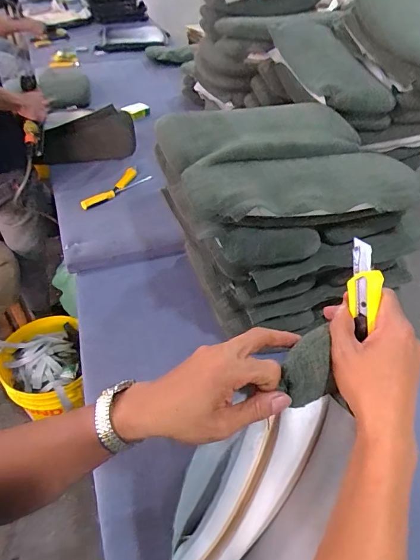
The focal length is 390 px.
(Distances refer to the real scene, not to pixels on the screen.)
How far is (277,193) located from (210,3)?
54.77 inches

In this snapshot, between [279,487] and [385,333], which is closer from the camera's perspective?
[385,333]

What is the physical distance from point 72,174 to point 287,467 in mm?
1403

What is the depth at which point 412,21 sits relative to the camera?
1.161 metres

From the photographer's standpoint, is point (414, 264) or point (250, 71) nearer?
point (250, 71)

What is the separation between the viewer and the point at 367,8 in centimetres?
117.9

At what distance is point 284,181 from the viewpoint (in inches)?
28.12

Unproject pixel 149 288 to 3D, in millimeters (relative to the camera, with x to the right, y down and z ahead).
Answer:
(-165, 23, 1069)

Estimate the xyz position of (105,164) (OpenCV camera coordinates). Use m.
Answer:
(-0.417, -0.459, 1.560)

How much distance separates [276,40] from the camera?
114.3 cm

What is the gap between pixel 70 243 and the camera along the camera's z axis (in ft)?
3.732

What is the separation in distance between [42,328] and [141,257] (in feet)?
2.027

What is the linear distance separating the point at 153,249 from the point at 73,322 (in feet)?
1.880

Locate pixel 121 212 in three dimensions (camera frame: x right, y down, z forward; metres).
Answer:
(-0.282, -0.217, 1.254)

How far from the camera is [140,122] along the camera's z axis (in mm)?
1818

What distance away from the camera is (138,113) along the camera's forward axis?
1992 millimetres

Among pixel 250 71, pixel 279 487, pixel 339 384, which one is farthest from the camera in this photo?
pixel 250 71

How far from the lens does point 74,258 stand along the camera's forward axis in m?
1.114

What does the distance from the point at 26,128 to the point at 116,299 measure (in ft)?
2.164

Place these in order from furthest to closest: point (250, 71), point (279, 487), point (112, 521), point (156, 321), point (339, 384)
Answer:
point (250, 71) > point (156, 321) > point (112, 521) > point (279, 487) > point (339, 384)

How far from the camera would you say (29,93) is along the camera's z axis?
1229 millimetres

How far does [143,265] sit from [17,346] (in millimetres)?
638

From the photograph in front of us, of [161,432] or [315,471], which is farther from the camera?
[315,471]
